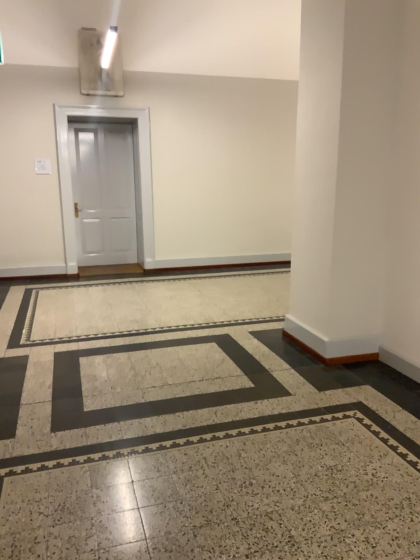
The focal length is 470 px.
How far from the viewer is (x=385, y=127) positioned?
139 inches

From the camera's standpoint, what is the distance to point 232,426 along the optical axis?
283cm

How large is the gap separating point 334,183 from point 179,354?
73.5 inches

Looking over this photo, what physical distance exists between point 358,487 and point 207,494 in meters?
0.74

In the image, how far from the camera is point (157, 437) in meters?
2.71

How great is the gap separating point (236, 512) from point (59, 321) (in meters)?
3.22

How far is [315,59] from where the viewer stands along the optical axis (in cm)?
357

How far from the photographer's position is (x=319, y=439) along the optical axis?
2.69m

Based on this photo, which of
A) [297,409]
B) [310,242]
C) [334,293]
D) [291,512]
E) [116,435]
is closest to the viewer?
[291,512]

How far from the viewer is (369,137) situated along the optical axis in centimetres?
349

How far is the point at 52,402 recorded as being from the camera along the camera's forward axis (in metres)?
3.11

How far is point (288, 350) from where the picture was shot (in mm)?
4055

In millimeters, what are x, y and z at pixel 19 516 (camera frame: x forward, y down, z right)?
(2102, 1091, -852)

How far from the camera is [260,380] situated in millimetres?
3451

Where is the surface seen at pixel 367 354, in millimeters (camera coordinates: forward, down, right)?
(3828, 660, 1298)

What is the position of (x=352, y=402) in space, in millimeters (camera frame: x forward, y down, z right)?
(3125, 861, 957)

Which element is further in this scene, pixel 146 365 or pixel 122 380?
pixel 146 365

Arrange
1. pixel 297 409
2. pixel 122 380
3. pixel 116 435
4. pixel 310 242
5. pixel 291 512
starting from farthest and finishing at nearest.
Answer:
pixel 310 242 → pixel 122 380 → pixel 297 409 → pixel 116 435 → pixel 291 512

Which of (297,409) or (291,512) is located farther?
(297,409)

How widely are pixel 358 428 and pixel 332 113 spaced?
2254mm

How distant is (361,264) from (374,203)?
19.1 inches

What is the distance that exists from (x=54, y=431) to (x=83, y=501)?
68 cm
